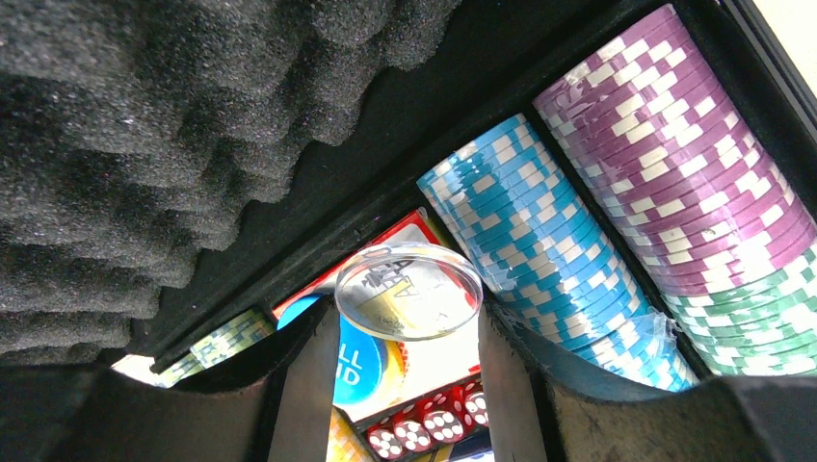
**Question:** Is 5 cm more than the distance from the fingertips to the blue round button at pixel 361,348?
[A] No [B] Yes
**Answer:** B

